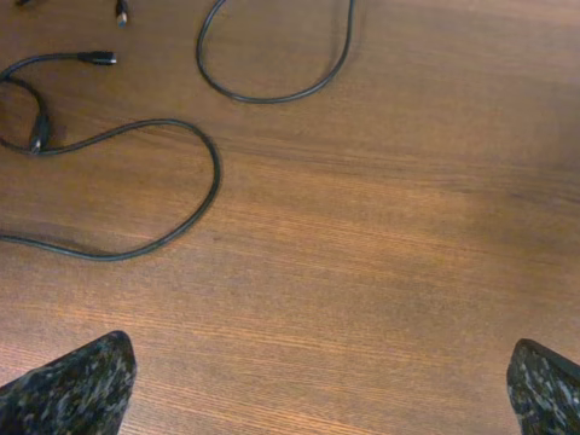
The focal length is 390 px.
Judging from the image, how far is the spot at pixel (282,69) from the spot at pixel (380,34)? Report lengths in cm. approx 13.3 centimetres
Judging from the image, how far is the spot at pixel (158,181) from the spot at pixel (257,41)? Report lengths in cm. approx 21.2 centimetres
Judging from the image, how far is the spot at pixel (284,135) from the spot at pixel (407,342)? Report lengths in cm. approx 23.8 centimetres
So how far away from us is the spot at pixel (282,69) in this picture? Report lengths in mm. Estimated at 457 millimetres.
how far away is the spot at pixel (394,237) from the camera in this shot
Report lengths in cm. Maybe 36.3 centimetres.
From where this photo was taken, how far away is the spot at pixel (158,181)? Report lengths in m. Approximately 0.402 metres.
